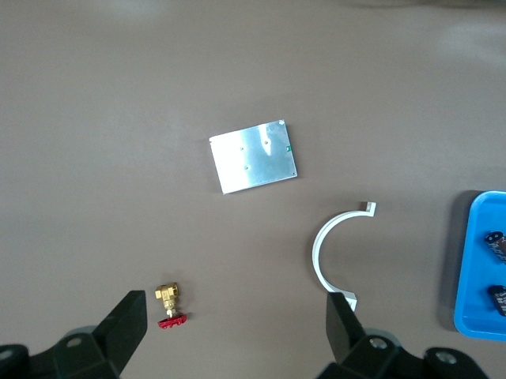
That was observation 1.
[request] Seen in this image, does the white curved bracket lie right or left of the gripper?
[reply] right
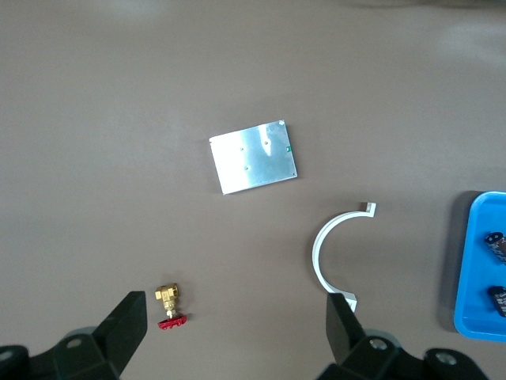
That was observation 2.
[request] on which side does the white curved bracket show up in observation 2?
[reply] right
